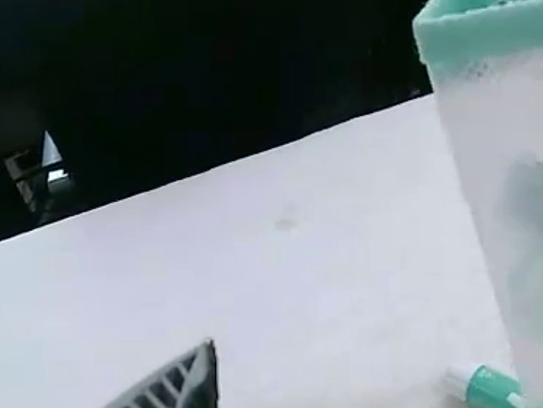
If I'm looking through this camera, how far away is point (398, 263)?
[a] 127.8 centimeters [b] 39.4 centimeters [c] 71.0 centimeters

b

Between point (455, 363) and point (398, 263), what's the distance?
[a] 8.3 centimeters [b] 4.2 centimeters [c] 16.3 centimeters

a

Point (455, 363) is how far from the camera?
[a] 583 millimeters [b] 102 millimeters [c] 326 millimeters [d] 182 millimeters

c

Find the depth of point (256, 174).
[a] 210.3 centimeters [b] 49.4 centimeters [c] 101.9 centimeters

b

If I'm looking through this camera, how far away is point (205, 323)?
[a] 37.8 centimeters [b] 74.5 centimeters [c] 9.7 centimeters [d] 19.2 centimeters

a

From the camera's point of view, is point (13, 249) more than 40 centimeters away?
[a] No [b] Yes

b

